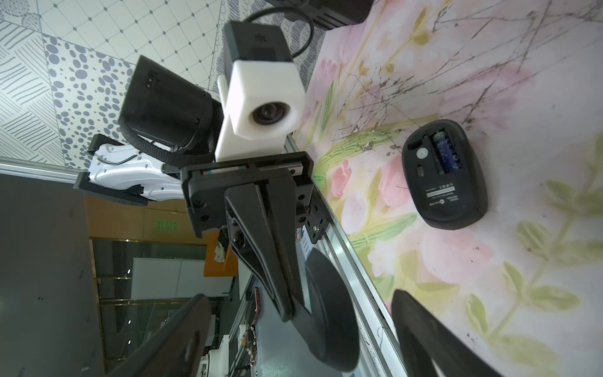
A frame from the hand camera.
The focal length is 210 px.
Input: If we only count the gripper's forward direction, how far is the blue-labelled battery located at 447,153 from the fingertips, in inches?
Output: 4.8 inches
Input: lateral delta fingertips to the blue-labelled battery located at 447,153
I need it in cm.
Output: 13.4 centimetres to the right
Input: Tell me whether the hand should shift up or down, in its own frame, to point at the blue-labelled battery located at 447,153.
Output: up
